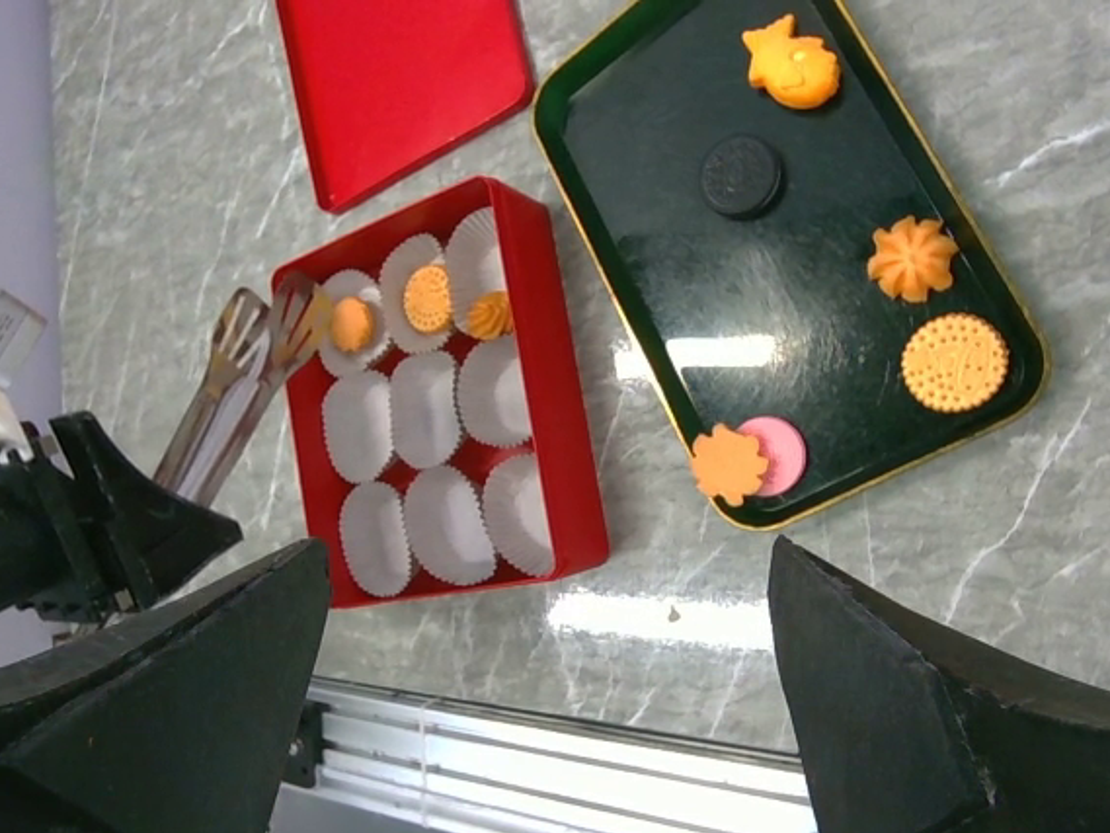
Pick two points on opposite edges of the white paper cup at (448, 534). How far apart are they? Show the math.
True size ≈ 8.2 cm
Edge pixels: (429, 471), (463, 585)
Size in the image = √((463 - 429)² + (585 - 471)²) = 119 px
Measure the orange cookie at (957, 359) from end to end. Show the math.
True size ≈ 4.8 cm
Edge pixels: (918, 399), (991, 326)
Size in the image = √((991 - 918)² + (399 - 326)²) = 103 px
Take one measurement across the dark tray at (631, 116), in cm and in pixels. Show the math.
True size ≈ 18.3 cm
Edge pixels: (620, 313), (932, 156)
Size in the image = √((932 - 620)² + (313 - 156)²) = 349 px
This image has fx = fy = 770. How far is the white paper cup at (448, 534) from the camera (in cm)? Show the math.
Depth = focal length × true size / size in the image = 770 × 8.2 / 119 = 53.1 cm
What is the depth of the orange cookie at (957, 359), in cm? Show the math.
Depth = focal length × true size / size in the image = 770 × 4.8 / 103 = 35.9 cm
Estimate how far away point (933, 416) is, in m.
0.394
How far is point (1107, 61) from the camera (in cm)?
36.0
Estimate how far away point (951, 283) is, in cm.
38.9
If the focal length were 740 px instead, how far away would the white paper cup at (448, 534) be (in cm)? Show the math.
Depth = focal length × true size / size in the image = 740 × 8.2 / 119 = 51.0 cm
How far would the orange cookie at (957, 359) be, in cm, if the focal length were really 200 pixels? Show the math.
Depth = focal length × true size / size in the image = 200 × 4.8 / 103 = 9.3 cm
